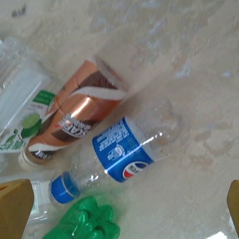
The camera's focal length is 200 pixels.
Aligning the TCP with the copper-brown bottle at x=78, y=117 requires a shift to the left.
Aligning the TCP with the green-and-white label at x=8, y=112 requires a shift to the left.
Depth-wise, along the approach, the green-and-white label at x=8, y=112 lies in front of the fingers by 12.3 cm.
